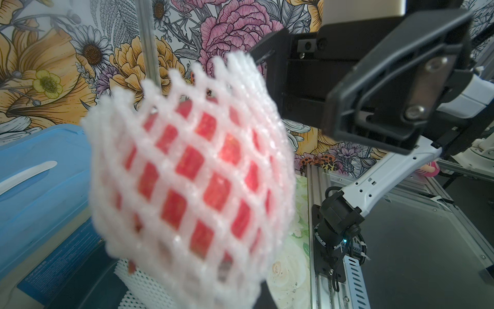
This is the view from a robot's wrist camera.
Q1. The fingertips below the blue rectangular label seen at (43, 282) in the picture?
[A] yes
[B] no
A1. [B] no

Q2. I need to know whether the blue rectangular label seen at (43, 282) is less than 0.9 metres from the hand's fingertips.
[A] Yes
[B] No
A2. [A] Yes

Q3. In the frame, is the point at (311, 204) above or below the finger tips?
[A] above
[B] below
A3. [A] above

